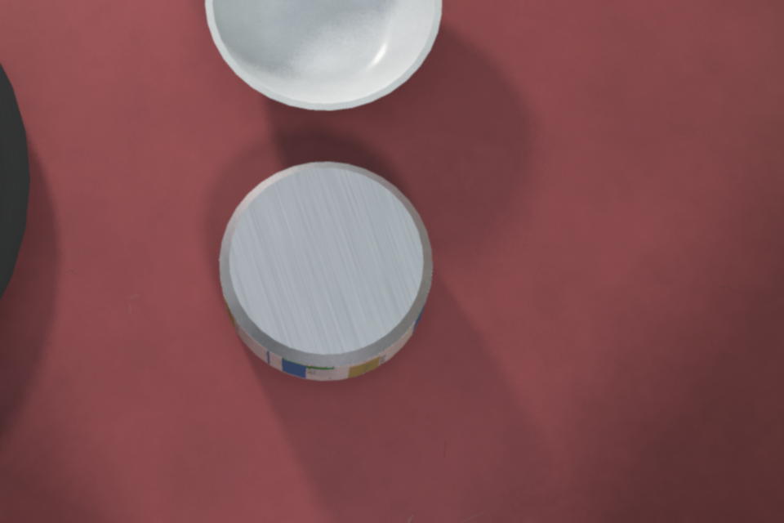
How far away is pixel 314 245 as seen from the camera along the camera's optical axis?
65.5cm

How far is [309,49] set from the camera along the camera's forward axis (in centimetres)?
71.1

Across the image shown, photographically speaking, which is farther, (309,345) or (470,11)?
(470,11)

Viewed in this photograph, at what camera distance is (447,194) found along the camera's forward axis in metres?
0.70

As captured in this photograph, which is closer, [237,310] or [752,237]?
[237,310]

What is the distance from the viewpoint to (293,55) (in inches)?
27.95

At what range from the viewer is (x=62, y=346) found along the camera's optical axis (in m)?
0.67

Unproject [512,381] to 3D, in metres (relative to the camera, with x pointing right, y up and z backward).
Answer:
(0.050, -0.049, -0.680)

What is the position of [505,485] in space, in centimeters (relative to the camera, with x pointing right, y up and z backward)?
(4.6, -9.1, -66.8)

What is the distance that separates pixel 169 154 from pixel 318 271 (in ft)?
0.31

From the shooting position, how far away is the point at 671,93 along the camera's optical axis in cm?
71.9

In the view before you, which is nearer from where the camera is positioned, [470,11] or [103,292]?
[103,292]

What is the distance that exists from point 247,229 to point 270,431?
0.08 meters

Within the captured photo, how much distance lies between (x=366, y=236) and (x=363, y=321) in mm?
35

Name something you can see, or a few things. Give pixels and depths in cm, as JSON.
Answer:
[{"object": "can", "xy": [325, 270], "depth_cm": 65.2}]

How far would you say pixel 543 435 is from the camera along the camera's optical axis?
2.213 feet

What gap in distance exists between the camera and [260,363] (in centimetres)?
67.6

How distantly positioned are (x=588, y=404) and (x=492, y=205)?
0.307 feet
